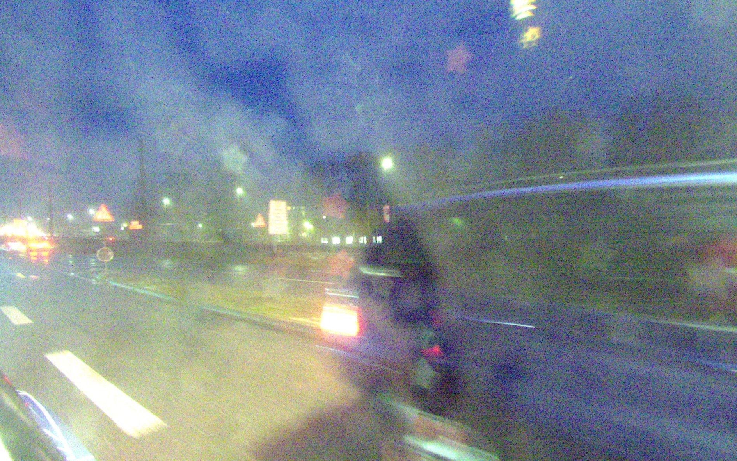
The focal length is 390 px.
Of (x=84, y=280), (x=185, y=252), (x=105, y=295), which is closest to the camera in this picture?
(x=105, y=295)

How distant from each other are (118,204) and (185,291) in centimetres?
950

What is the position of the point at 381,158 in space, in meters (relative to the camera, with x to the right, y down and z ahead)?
(1.85, -10.45, 57.92)

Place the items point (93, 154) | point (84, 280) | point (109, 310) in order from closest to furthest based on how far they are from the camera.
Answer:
point (109, 310) < point (84, 280) < point (93, 154)

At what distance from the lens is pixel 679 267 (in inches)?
59.0

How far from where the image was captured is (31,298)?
10.3 metres

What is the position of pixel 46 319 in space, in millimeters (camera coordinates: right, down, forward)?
(-6282, 1684, 7472)

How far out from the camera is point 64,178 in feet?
53.4

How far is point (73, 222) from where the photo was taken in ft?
54.4

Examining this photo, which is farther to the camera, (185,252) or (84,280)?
(185,252)

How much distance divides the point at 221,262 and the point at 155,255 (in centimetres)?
1216

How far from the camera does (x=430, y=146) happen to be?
202 centimetres

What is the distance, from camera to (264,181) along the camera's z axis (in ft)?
75.6

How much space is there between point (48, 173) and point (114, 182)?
233 cm

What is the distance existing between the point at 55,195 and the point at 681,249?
67.9 feet

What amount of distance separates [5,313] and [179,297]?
133 inches

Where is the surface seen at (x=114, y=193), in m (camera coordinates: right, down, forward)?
(-11.62, -1.63, 17.59)

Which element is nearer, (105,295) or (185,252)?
(105,295)

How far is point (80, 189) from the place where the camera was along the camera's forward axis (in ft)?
54.6

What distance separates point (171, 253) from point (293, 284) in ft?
80.4

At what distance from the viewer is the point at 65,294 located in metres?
11.3

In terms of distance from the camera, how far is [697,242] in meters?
1.37

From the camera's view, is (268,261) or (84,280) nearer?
(84,280)
